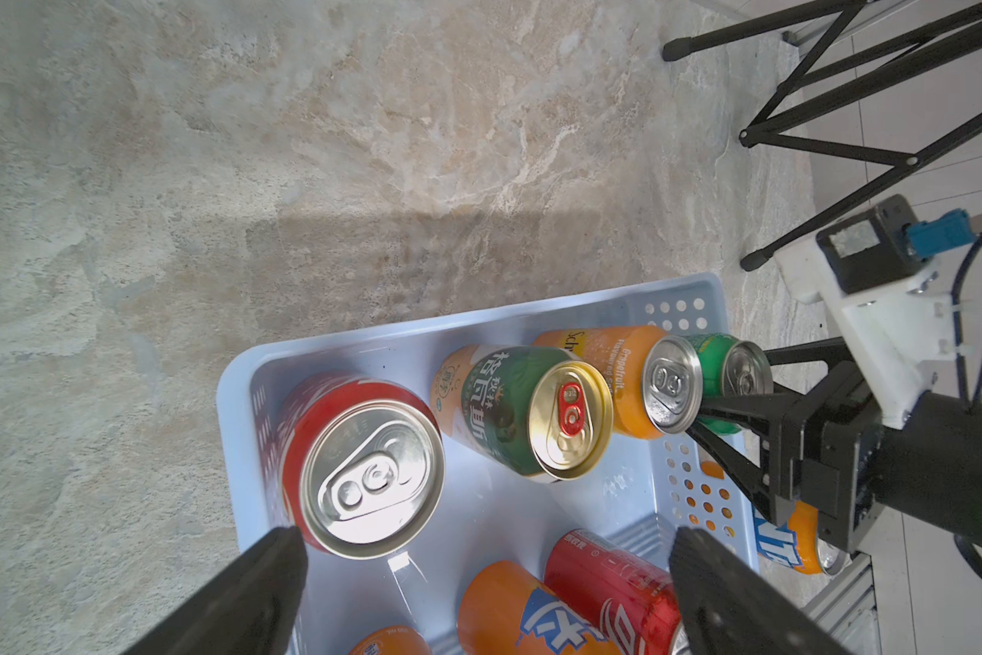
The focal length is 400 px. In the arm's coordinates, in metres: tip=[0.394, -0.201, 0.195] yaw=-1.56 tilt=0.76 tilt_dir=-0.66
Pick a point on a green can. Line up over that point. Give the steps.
Green can: pixel (520, 400)
Spot straight below the gripper: (403, 474)
Offset right in the image ≈ 0.057 m
Offset up in the image ≈ 0.021 m
Image right, in the arm's axes = (cos(yaw), sin(yaw)) = (cos(-1.56), sin(-1.56)) = (0.011, -1.000)
Image up, in the arm's axes = (-sin(yaw), cos(yaw)) = (1.000, 0.011)
Move = offset right × image right + offset up × image up = 0.057 × (0.011, -1.000) + 0.021 × (1.000, 0.011) = (0.022, -0.057) m
Target = tip + move = (0.394, -0.201) + (0.022, -0.057) = (0.416, -0.258) m
Length of the move = √(0.022² + (-0.057)²) = 0.061 m
Lined up to begin with (within 0.02 m)? 0.061 ≥ 0.02, so no
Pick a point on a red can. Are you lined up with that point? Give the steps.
Red can: pixel (357, 430)
Spot straight below the gripper: (403, 474)
Offset right in the image ≈ -0.017 m
Offset up in the image ≈ 0.016 m
Image right, in the arm's axes = (cos(yaw), sin(yaw)) = (cos(-1.56), sin(-1.56)) = (0.011, -1.000)
Image up, in the arm's axes = (-sin(yaw), cos(yaw)) = (1.000, 0.011)
Move = offset right × image right + offset up × image up = -0.017 × (0.011, -1.000) + 0.016 × (1.000, 0.011) = (0.016, 0.017) m
Target = tip + move = (0.394, -0.201) + (0.016, 0.017) = (0.410, -0.184) m
Length of the move = √(0.016² + 0.017²) = 0.023 m
Lined up (within 0.02 m)? 0.023 ≥ 0.02, so no
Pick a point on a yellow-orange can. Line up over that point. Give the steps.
Yellow-orange can: pixel (646, 363)
Spot straight below the gripper: (403, 474)
Offset right in the image ≈ 0.135 m
Offset up in the image ≈ 0.037 m
Image right, in the arm's axes = (cos(yaw), sin(yaw)) = (cos(-1.56), sin(-1.56)) = (0.011, -1.000)
Image up, in the arm's axes = (-sin(yaw), cos(yaw)) = (1.000, 0.011)
Move = offset right × image right + offset up × image up = 0.135 × (0.011, -1.000) + 0.037 × (1.000, 0.011) = (0.038, -0.135) m
Target = tip + move = (0.394, -0.201) + (0.038, -0.135) = (0.432, -0.336) m
Length of the move = √(0.038² + (-0.135)²) = 0.140 m
Lined up to begin with (within 0.02 m)? 0.140 ≥ 0.02, so no
